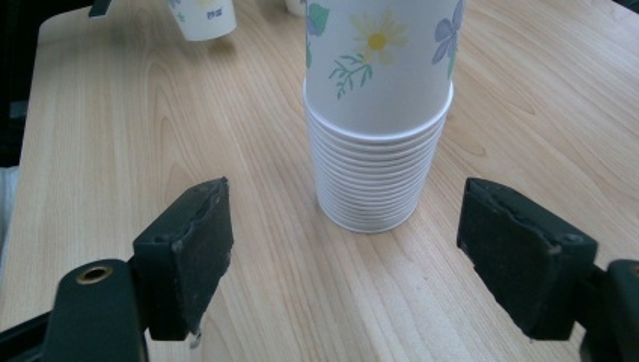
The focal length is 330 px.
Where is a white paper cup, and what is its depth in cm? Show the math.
Location: (205, 17)
Edges: (175, 20), (235, 20)
Size in the image = 235 − 175 = 60 px
True size ≈ 5.5 cm
Distance from the camera = focal length × true size ÷ size in the image = 330 × 5.5 ÷ 60 = 30.2 cm
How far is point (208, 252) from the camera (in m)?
0.080
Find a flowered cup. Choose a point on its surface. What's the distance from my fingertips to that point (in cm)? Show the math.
Where the fingertips would meet: pixel (344, 199), depth ≈ 11.2 cm
Flowered cup: pixel (380, 41), depth ≈ 11.0 cm
Forward = object depth − fingertip depth = 11.0 − 11.2 = -0.2 cm
Right of the fingertips ≈ 1.2 cm
Down from the fingertips ≈ -5.4 cm
Straight-line distance = √(forward² + right² + down²) = √((-0.2)² + 1.2² + (-5.4)²) = 5.5 cm
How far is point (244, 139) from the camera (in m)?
0.276
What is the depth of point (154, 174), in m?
0.262
